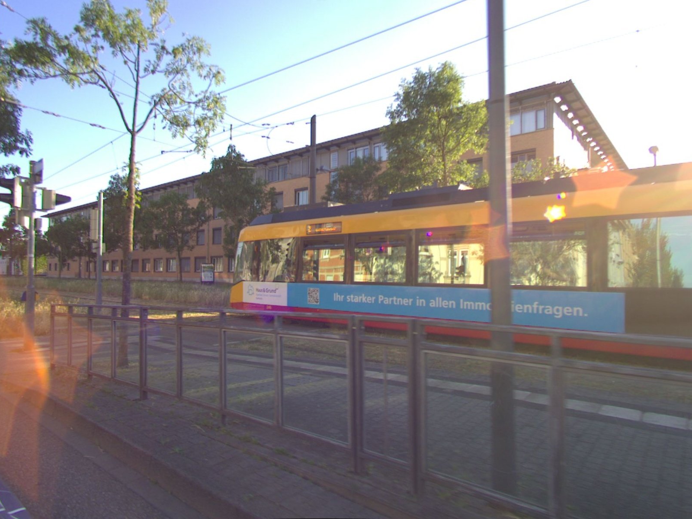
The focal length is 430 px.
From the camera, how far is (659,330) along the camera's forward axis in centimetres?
703

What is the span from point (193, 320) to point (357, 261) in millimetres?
5650

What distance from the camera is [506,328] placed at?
8438 mm

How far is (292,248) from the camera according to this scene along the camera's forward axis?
13693mm

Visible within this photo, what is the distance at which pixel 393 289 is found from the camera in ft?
32.8

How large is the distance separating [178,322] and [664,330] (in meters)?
11.2

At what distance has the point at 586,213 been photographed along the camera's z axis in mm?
7665

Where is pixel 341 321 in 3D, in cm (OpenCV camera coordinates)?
(-12, 155, 1108)

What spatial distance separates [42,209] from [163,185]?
56912mm

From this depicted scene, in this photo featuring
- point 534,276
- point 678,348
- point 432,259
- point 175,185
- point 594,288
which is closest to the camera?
point 678,348

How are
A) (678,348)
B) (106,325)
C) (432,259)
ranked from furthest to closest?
(106,325), (432,259), (678,348)

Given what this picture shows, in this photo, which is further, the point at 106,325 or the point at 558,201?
the point at 106,325

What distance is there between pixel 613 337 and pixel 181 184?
59.3m

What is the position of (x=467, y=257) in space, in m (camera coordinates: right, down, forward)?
(3.19, -0.06, 11.55)

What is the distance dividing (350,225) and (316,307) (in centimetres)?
230

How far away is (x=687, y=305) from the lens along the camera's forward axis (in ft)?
22.3

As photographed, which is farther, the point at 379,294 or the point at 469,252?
the point at 469,252

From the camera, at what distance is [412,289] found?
9.68 m

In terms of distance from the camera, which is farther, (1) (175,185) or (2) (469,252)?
(1) (175,185)

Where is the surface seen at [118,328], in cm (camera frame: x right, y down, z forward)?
(-588, 173, 1084)

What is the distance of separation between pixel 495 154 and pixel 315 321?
10133mm

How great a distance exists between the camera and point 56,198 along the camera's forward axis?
824cm

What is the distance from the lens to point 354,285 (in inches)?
421
